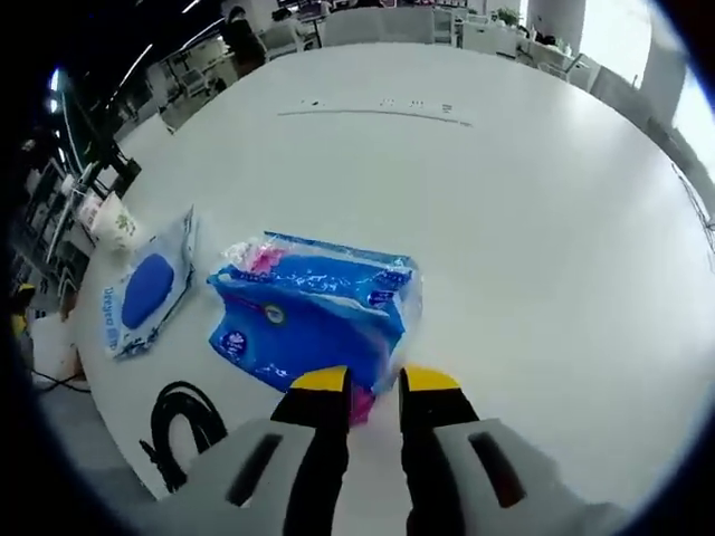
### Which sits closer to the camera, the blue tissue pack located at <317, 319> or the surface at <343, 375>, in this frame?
surface at <343, 375>

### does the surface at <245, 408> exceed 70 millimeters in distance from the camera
Yep

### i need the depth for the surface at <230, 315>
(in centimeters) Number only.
15

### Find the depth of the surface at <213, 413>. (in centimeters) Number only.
12

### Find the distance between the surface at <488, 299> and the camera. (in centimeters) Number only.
15

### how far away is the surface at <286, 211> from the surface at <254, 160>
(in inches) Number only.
5

